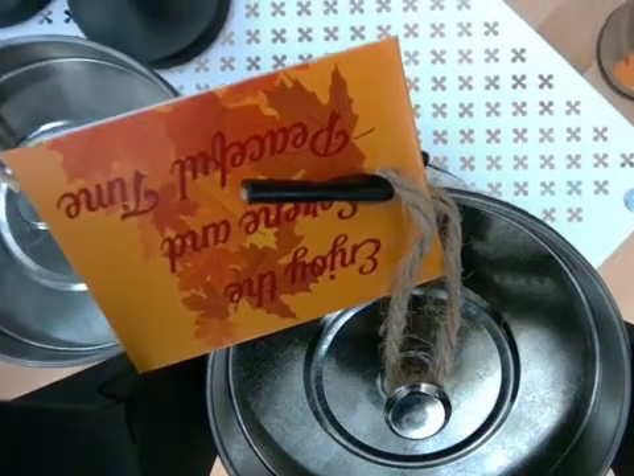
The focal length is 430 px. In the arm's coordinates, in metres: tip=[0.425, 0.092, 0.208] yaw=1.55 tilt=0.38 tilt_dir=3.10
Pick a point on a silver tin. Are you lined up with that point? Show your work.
Silver tin: pixel (419, 345)
Going straight down, the gripper lands at: (402, 316)
Offset right in the picture ≈ 0.000 m
Offset up in the picture ≈ 0.000 m
Picture right, in the arm's axes = (cos(yaw), sin(yaw)) = (cos(1.55), sin(1.55)) = (0.021, 1.000)
Picture up, in the arm's axes = (-sin(yaw), cos(yaw)) = (-1.000, 0.021)
Move = offset right × picture right + offset up × picture up = 0.000 × (0.021, 1.000) + 0.000 × (-1.000, 0.021) = (0.000, 0.000) m
Target = tip + move = (0.425, 0.092) + (0.000, 0.000) = (0.425, 0.092) m
Distance to move = √(0.000² + 0.000²) = 0.000 m
Lined up (within 0.02 m)? 0.000 < 0.02, so yes
